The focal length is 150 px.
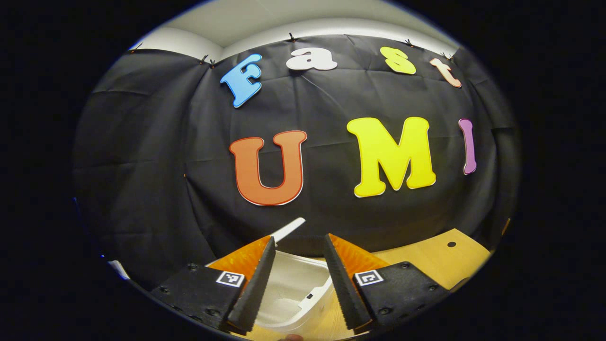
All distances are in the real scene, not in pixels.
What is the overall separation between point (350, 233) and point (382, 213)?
0.14 meters

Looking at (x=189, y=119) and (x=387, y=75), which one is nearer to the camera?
(x=387, y=75)

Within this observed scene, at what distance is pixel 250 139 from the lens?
1.747ft

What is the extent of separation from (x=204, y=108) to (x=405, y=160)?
87.4 centimetres

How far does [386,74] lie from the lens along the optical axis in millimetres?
445

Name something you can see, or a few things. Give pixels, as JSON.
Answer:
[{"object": "light wooden table", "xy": [440, 260]}]

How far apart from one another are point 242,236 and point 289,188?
1.031 ft

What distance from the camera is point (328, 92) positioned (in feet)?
1.62

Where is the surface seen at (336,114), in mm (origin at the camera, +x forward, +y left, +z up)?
(486, -118, 235)

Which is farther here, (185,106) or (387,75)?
(185,106)

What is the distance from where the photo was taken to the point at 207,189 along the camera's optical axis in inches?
20.59

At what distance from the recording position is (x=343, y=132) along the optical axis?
0.48 meters

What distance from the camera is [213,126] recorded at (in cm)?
54.2

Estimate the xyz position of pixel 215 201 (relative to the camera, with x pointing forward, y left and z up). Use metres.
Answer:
(0.527, 0.350, -0.128)

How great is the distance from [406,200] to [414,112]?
0.39m

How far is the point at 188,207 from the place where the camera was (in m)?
0.50

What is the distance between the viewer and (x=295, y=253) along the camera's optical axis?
21.20 inches
